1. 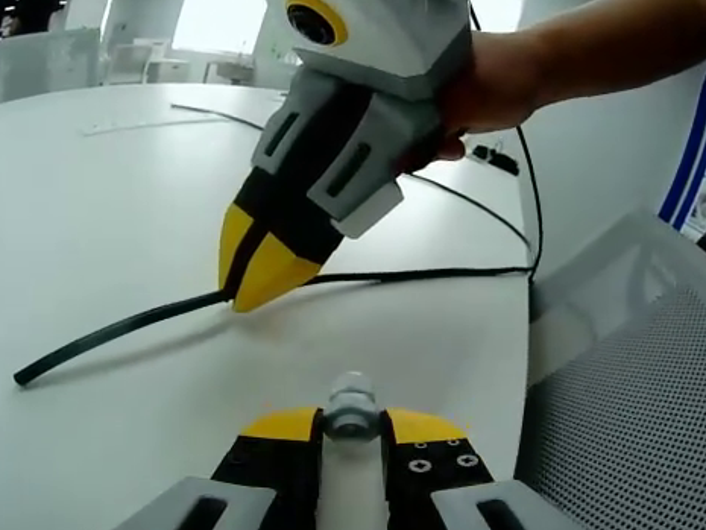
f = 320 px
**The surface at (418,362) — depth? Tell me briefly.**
Depth: 0.183 meters.

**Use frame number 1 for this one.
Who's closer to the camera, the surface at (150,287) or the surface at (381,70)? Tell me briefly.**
The surface at (381,70).

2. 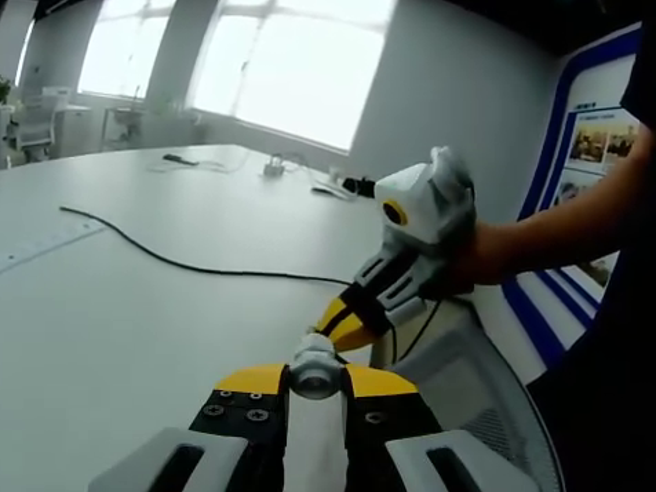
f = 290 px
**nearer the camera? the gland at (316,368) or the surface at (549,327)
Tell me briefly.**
The gland at (316,368), it seems.

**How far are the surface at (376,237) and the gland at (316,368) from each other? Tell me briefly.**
My estimate is 0.944 meters.

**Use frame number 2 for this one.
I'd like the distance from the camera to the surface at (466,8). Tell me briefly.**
Somewhere near 1.665 meters.

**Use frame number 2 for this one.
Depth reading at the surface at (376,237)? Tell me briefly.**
Depth: 1.036 meters.

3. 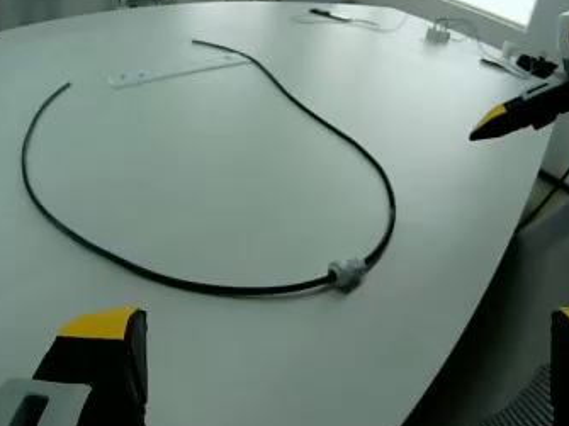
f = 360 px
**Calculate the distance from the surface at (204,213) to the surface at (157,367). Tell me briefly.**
approx 0.166 meters

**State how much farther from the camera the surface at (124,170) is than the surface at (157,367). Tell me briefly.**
by 0.148 meters

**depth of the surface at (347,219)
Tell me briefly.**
Somewhere near 0.383 meters.

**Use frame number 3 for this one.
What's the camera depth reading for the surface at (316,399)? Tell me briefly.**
The depth is 0.223 meters.

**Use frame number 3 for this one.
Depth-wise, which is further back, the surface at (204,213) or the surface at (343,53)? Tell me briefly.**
The surface at (343,53), I'd say.

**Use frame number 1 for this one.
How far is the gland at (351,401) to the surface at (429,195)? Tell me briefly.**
My estimate is 0.443 meters.

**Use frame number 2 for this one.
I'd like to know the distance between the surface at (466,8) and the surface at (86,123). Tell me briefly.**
4.193 meters or so.

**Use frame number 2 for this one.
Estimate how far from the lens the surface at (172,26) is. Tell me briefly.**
That's 2.288 meters.

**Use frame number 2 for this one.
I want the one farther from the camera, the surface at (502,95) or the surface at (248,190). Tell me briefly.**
The surface at (502,95), it's more distant.

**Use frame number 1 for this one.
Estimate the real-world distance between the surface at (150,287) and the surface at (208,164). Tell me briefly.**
Around 0.224 meters, point to point.

